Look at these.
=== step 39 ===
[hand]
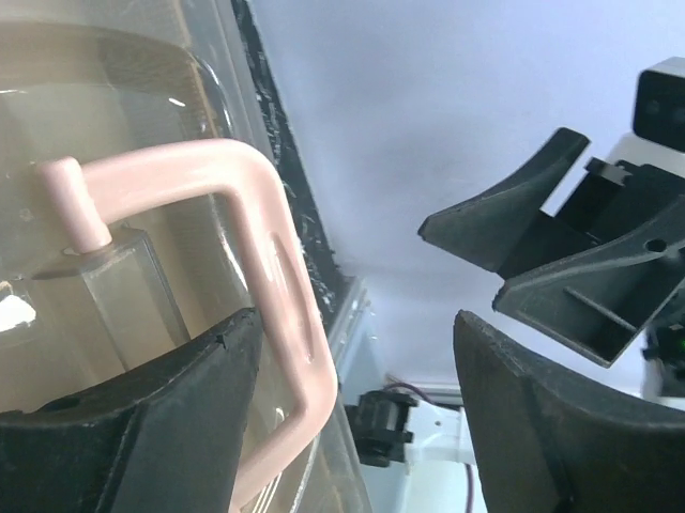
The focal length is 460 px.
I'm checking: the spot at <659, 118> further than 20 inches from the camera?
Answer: No
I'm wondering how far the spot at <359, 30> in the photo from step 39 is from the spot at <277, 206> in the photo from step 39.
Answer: 21.6 inches
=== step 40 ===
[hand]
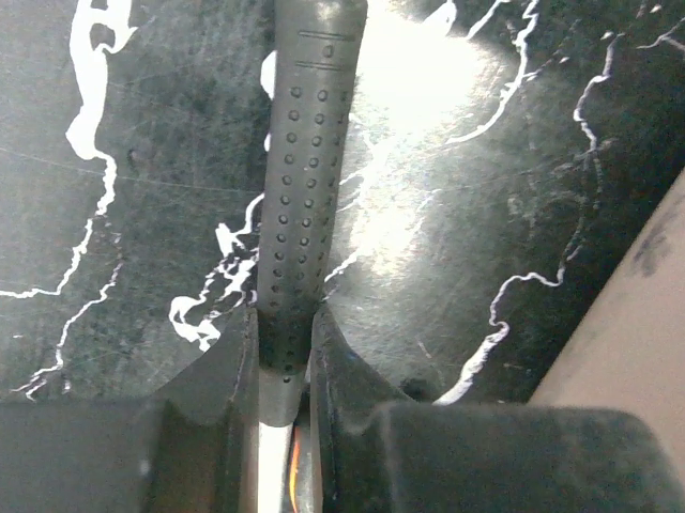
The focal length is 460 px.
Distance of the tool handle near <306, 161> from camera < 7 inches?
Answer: Yes
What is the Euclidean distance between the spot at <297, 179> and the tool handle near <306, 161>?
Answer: 0.2 inches
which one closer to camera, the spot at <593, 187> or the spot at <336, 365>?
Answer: The spot at <336, 365>
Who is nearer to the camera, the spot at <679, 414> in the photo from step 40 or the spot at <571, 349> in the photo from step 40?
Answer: The spot at <679, 414> in the photo from step 40
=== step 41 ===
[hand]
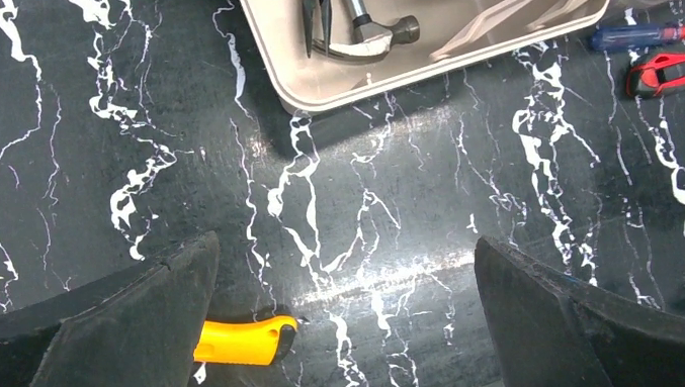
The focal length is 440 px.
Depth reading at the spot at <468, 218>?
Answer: 14.0 inches
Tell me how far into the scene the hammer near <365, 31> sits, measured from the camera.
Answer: 12.7 inches
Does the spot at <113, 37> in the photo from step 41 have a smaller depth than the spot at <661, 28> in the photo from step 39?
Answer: Yes
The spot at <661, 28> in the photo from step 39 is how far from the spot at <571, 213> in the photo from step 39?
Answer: 15.9 inches
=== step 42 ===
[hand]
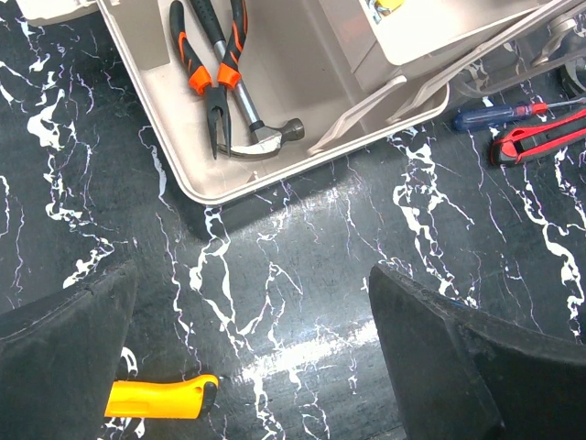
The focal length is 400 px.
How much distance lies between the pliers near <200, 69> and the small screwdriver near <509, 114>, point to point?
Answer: 12.7 inches
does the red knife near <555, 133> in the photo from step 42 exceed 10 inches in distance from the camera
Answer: Yes
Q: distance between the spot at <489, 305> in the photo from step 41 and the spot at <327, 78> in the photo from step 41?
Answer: 9.5 inches
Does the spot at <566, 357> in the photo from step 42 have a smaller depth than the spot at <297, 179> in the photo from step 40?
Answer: Yes
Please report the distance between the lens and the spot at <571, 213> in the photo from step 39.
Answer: 11.1 inches
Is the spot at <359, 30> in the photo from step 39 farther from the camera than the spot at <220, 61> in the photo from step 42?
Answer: Yes
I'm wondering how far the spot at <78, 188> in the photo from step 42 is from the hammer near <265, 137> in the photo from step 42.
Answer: 6.9 inches
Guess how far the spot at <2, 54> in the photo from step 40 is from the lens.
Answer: 4.1 inches
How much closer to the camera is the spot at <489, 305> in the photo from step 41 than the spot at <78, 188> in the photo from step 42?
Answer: 8.1 inches
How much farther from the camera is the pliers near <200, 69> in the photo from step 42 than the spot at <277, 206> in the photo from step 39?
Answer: 8.2 inches
